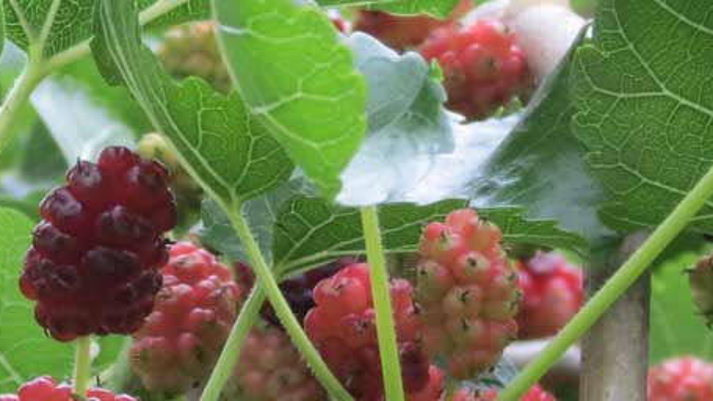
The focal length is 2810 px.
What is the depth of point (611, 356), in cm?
34.2
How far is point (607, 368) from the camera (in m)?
0.341
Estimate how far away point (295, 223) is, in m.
0.327
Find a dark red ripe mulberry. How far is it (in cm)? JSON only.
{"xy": [101, 246], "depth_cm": 30.6}
